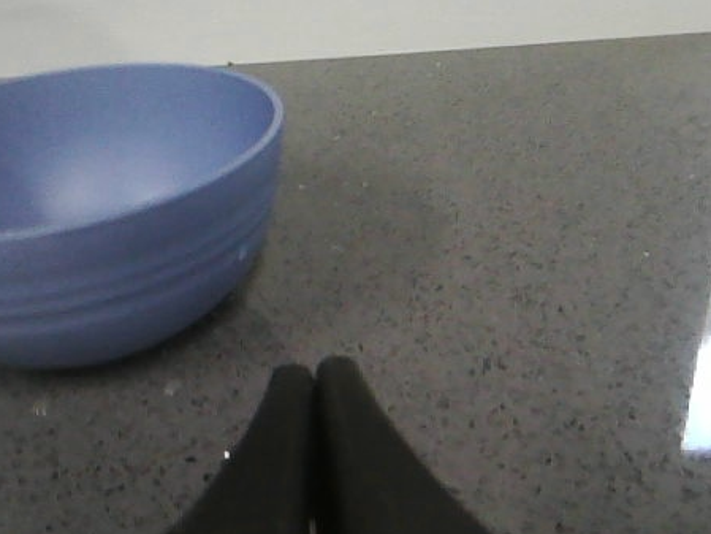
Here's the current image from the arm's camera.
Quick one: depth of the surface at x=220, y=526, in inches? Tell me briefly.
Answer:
From the lens, the surface at x=220, y=526 is about 2.9in away.
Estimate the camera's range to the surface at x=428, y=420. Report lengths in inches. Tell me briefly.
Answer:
Seen from the camera, the surface at x=428, y=420 lies at a depth of 9.1in.
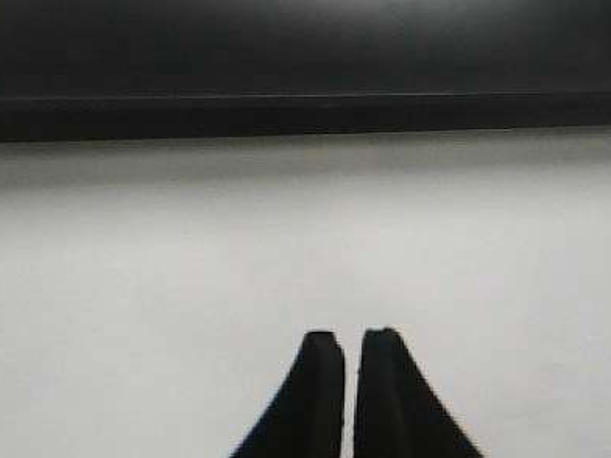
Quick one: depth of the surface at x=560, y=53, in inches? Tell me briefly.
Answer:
From the lens, the surface at x=560, y=53 is about 16.4in away.
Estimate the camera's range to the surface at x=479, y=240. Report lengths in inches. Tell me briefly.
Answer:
Seen from the camera, the surface at x=479, y=240 lies at a depth of 19.9in.
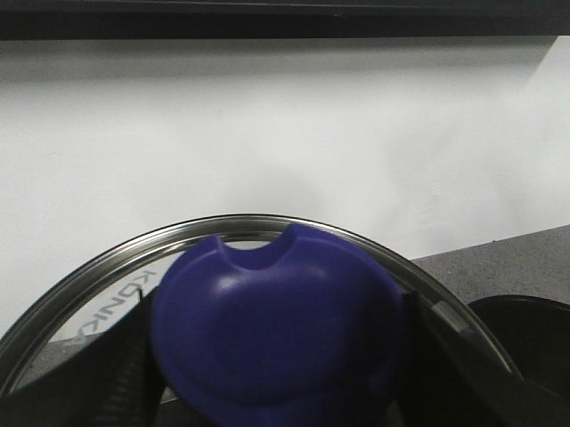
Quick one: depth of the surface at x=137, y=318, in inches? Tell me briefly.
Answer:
From the lens, the surface at x=137, y=318 is about 3.6in away.
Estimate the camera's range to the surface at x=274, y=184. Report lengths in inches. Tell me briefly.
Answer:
Seen from the camera, the surface at x=274, y=184 lies at a depth of 16.9in.
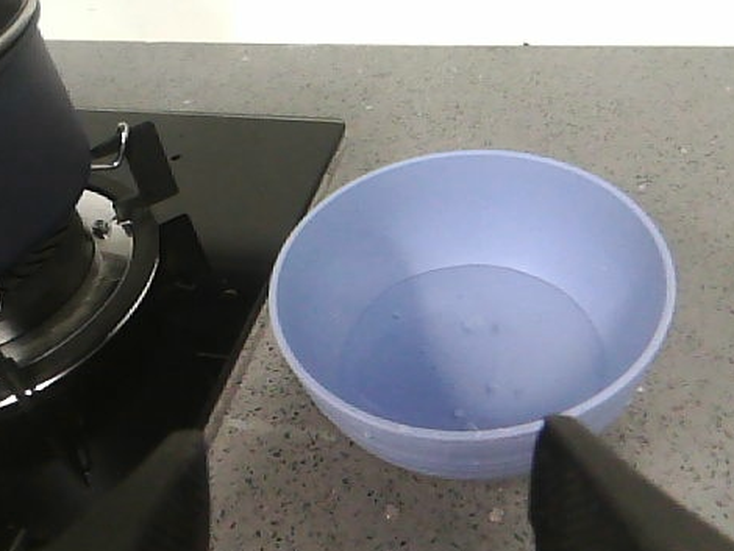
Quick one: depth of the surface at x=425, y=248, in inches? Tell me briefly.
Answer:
From the lens, the surface at x=425, y=248 is about 13.7in away.
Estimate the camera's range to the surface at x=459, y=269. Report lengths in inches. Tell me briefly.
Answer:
Seen from the camera, the surface at x=459, y=269 lies at a depth of 13.7in.
